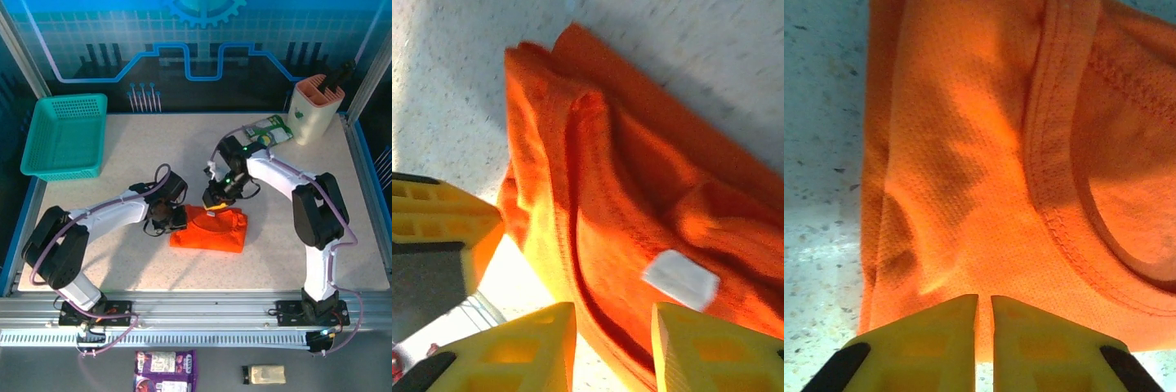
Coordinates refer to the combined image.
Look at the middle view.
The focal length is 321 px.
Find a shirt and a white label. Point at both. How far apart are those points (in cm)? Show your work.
Shirt: pixel (624, 188), depth ~ 12.7 cm
White label: pixel (680, 279), depth ~ 11.6 cm
Gap across the image ~ 3.9 cm
Depth gap = 12.7 - 11.6 = 1.1 cm
Total distance = sqrt(gap across the image**2 + depth gap**2) = sqrt(3.9**2 + 1.1**2) = 4.1 cm
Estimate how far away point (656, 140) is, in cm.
12.5
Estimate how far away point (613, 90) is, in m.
0.144
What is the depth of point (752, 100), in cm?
12.2
